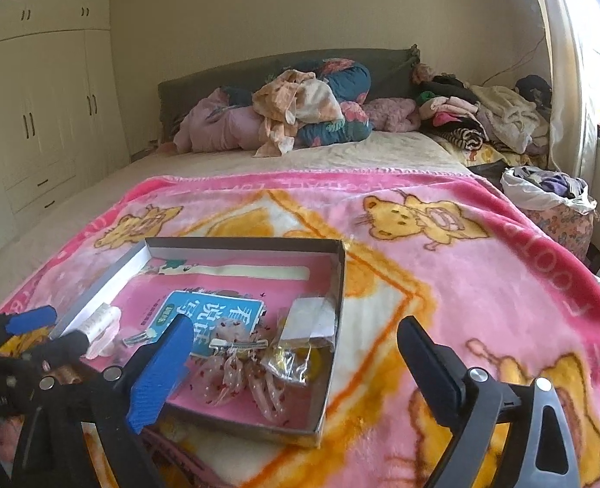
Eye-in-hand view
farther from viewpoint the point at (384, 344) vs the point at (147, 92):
point at (147, 92)
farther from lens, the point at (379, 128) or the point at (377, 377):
point at (379, 128)
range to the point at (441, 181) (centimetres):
55.5
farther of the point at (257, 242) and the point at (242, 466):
point at (257, 242)
